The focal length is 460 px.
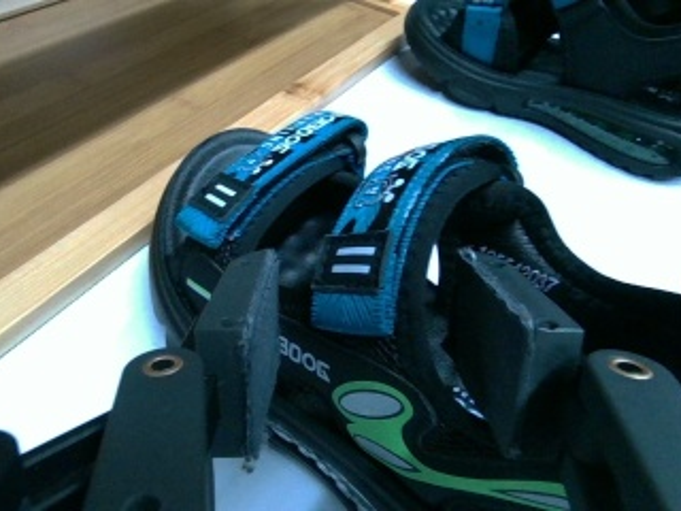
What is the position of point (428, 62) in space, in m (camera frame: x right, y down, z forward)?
(0.053, -0.117, 0.282)

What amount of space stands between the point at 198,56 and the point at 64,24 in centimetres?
9.6

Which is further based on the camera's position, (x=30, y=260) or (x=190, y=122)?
(x=190, y=122)

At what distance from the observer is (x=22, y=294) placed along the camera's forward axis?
6.18 inches

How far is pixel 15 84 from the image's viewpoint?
0.24 m

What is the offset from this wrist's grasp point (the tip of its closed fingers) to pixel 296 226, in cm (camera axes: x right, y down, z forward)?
(-1.9, -1.6, 2.2)

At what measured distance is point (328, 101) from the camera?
26.7 centimetres

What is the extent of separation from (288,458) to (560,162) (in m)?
0.21

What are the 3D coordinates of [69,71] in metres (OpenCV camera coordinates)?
(-0.155, -0.105, 0.257)

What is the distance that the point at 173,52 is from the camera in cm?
28.3

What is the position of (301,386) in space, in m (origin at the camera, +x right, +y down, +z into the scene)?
(-0.009, 0.029, 0.103)

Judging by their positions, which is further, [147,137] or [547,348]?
[147,137]

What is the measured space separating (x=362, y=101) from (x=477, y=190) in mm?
190

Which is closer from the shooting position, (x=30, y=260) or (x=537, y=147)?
(x=30, y=260)

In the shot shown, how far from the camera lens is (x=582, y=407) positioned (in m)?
0.07

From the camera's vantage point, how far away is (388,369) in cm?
9.0

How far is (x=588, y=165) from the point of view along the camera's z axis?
0.846ft

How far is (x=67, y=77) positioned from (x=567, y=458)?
0.960ft

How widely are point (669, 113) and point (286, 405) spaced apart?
0.25 metres

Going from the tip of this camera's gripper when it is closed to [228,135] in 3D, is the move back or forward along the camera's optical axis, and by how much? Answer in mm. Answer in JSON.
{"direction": "forward", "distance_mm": 63}

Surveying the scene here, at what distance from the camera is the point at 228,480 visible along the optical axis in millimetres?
135

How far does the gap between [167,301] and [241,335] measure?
0.268 feet

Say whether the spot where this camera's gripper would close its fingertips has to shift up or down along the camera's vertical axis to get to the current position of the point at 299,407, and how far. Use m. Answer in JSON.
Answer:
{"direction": "down", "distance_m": 0.029}

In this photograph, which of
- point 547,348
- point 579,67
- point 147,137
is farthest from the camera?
point 579,67

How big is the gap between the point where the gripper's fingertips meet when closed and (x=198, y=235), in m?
0.05

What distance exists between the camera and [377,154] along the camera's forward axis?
0.24 meters

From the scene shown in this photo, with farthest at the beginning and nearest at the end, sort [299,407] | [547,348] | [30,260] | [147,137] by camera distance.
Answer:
[147,137] > [30,260] > [299,407] > [547,348]
